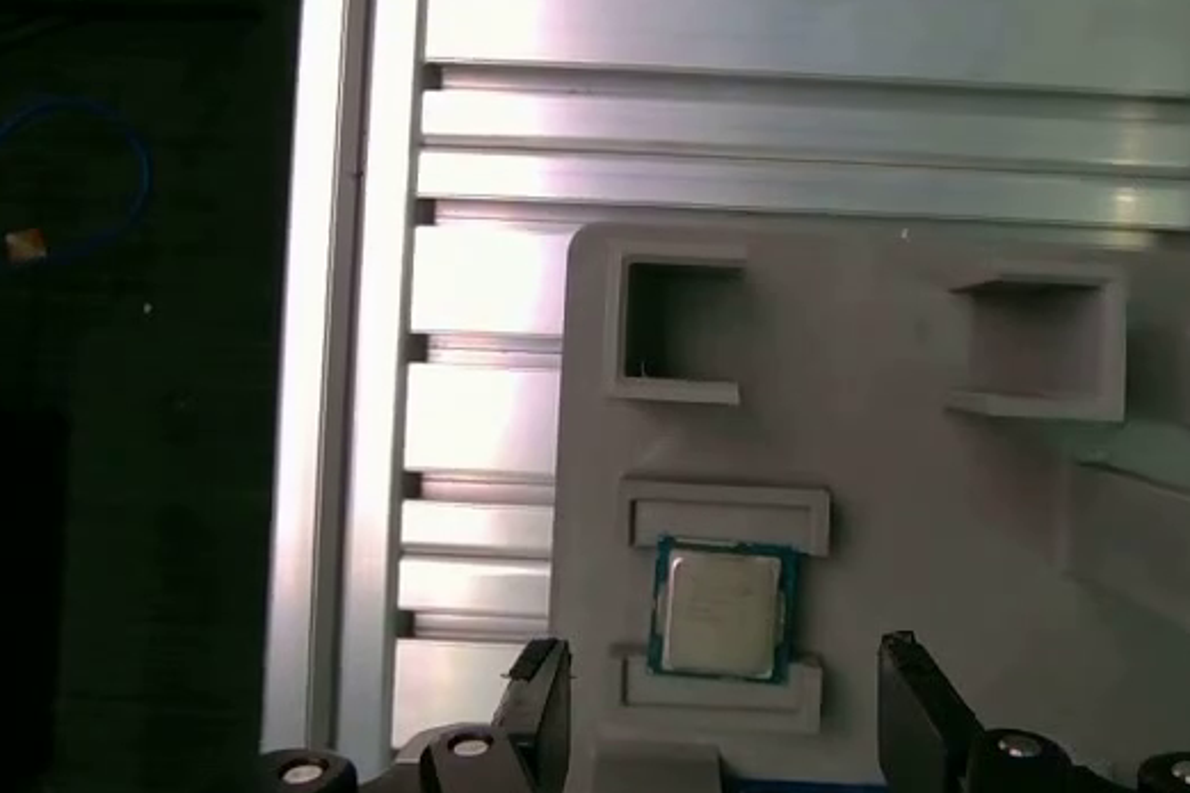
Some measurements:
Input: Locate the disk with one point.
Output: I can't see the disk here.
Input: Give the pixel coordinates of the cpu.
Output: <722, 611>
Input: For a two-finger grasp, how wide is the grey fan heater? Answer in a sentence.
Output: I can't spot any grey fan heater.
